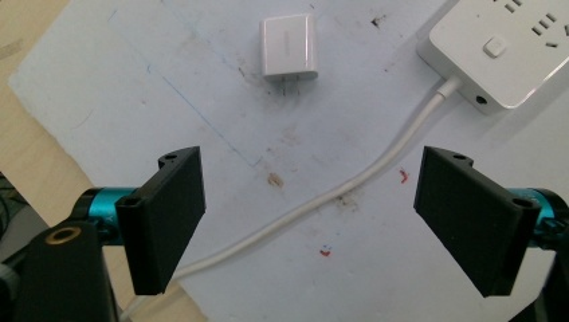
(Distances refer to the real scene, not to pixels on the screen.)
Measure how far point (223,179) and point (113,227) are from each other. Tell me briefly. Going straight from point (223,179) to point (113,227) covers 7.7 in.
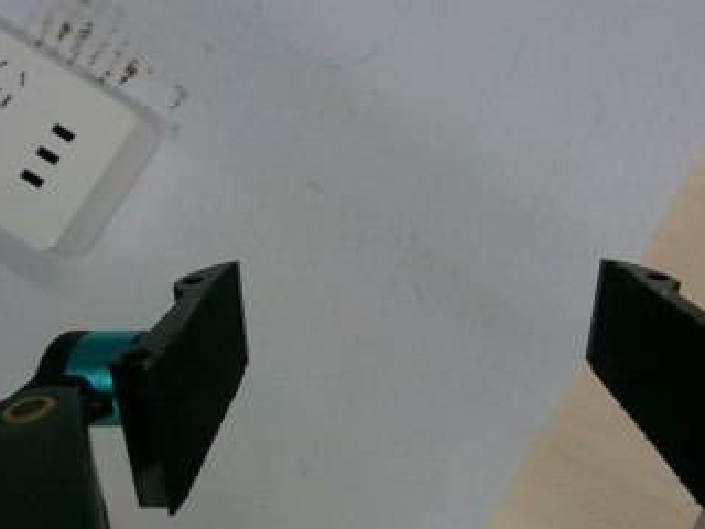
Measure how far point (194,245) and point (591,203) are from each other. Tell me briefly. Going straight from point (194,245) to point (591,203) covers 8.9 in.
